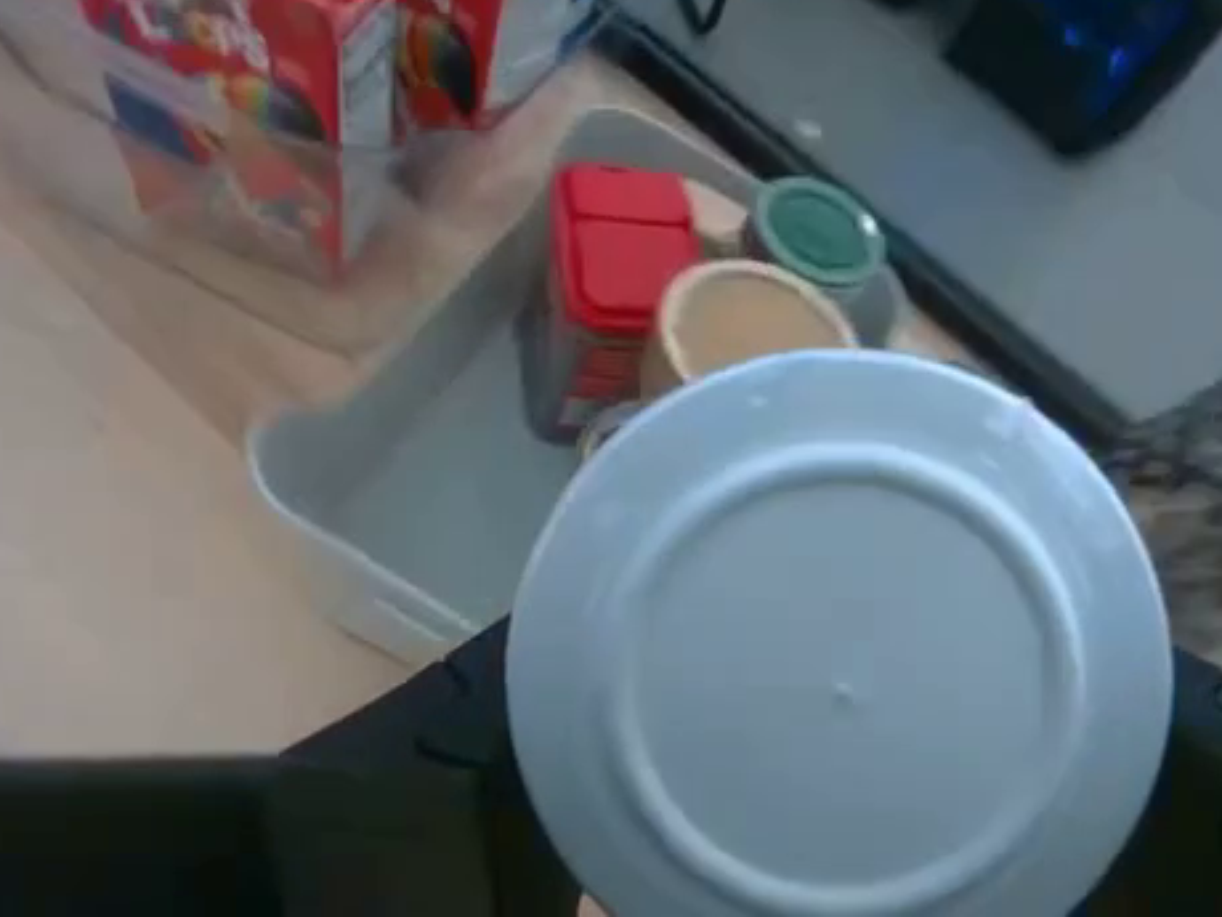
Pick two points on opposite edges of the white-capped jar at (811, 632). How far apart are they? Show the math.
Real size ≈ 4.8 cm
Edge pixels: (508, 632), (1167, 632)
Size in the image = 1167 - 508 = 659 px
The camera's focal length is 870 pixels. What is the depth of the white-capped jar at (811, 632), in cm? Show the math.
Distance from the camera = focal length × real size / size in the image = 870 × 4.8 / 659 = 6.3 cm
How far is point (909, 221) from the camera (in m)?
1.967
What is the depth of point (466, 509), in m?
0.302
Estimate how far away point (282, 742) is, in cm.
24.9
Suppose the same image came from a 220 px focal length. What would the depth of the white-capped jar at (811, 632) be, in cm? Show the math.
Distance from the camera = focal length × real size / size in the image = 220 × 4.8 / 659 = 1.6 cm
